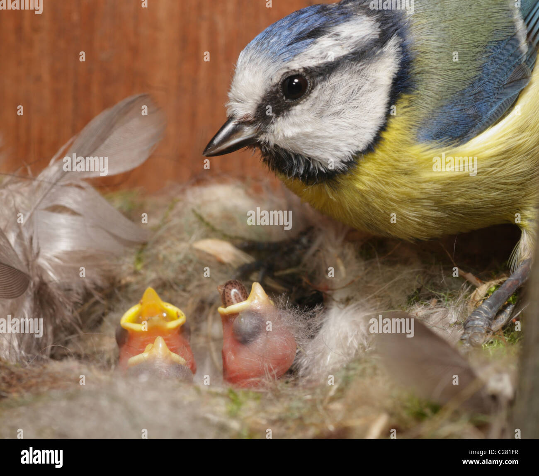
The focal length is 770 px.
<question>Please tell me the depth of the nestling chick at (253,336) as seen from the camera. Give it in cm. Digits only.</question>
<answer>13.7</answer>
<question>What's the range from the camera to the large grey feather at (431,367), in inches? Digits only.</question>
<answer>4.3</answer>
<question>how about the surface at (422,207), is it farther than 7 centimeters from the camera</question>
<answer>Yep.</answer>
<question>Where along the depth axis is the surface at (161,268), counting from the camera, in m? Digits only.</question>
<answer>0.178</answer>
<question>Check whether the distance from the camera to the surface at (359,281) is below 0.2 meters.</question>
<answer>Yep.</answer>
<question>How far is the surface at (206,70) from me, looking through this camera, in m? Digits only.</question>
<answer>0.199</answer>
